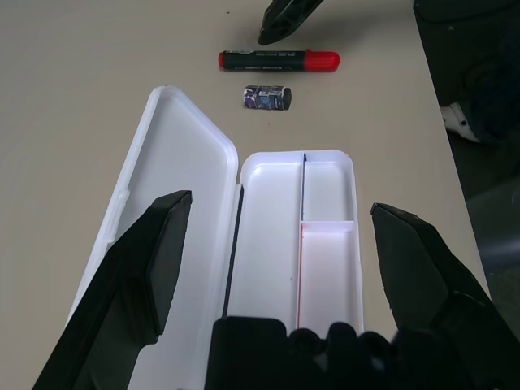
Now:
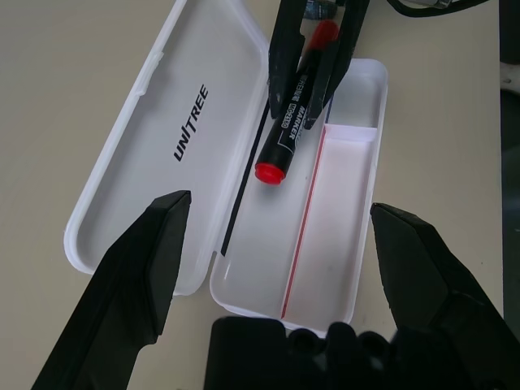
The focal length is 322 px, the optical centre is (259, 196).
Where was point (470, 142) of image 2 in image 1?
[443, 219]
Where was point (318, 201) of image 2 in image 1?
[308, 303]
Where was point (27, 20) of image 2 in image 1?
out of view
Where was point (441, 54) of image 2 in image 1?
[395, 135]
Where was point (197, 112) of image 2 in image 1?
hidden
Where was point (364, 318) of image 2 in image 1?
out of view
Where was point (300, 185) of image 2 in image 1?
[287, 288]
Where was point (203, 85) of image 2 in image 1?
hidden
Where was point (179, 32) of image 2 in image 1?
[143, 161]
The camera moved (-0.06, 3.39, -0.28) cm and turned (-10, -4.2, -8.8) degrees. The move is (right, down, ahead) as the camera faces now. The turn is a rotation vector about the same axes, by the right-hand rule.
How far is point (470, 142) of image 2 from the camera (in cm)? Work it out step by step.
Same point in image 1: (443, 219)
Lens distortion: small
With the camera's turn undone = (443, 219) rotated by (10, 4.2, 8.8) degrees = (473, 194)
Shift in y = 194 - 142 = 52 px
Pixels from centre = 194 - 196 = -2 px
Depth = (focal length * move down - pixels from centre * move ahead) / shift = (322 * 3.39 - (-2) * (-0.28)) / 52 = (1091.58 - 0.56) / 52 = 1091.02 / 52 = 21.0 cm
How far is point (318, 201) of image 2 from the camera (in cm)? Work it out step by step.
Same point in image 1: (308, 303)
Lens distortion: small
With the camera's turn undone = (308, 303) rotated by (10, 4.2, 8.8) degrees = (317, 252)
Shift in y = 252 - 201 = 51 px
Pixels from centre = 252 - 196 = 56 px
Depth = (focal length * move down - pixels from centre * move ahead) / shift = (322 * 3.39 - 56 * (-0.28)) / 51 = (1091.58 - (-15.68)) / 51 = 1107.26 / 51 = 21.7 cm
